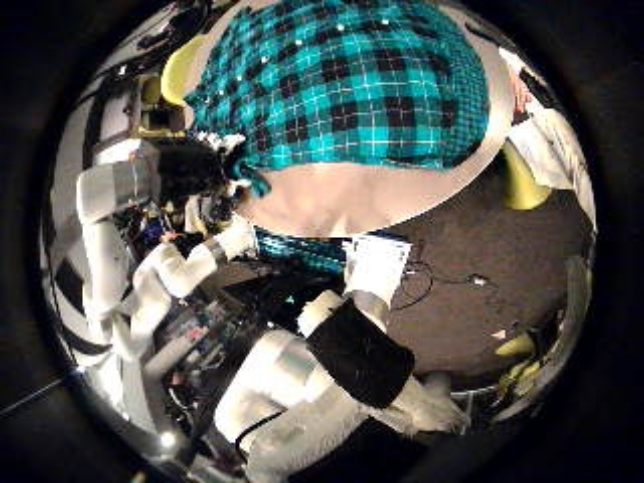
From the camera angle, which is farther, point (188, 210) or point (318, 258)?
point (188, 210)

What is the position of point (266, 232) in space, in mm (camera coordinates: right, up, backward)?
(-164, 17, -486)

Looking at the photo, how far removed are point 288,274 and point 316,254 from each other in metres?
0.104

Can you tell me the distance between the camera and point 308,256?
17.55 inches

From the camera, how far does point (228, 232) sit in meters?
0.467

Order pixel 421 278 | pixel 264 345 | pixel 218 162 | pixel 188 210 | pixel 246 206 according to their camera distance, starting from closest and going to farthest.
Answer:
pixel 264 345 < pixel 218 162 < pixel 246 206 < pixel 421 278 < pixel 188 210

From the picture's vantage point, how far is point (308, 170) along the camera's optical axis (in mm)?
257

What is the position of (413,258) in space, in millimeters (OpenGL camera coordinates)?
(697, -152, -972)

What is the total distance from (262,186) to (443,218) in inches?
39.73

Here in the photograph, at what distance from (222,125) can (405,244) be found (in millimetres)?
508

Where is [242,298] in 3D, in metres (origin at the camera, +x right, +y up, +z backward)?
(-0.208, -0.173, -0.384)

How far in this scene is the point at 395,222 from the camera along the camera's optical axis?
0.749 ft

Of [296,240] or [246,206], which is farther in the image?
[296,240]

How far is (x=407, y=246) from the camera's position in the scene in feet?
0.943

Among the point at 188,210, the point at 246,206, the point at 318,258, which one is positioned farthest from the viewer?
the point at 188,210

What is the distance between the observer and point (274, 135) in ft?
0.806

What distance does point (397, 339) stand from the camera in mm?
1432

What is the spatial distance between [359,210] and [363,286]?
135mm

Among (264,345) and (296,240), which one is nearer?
(264,345)

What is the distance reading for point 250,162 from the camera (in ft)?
0.965

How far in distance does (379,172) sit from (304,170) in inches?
5.08

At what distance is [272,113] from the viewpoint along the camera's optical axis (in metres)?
0.225

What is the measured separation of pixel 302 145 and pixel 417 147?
176 millimetres
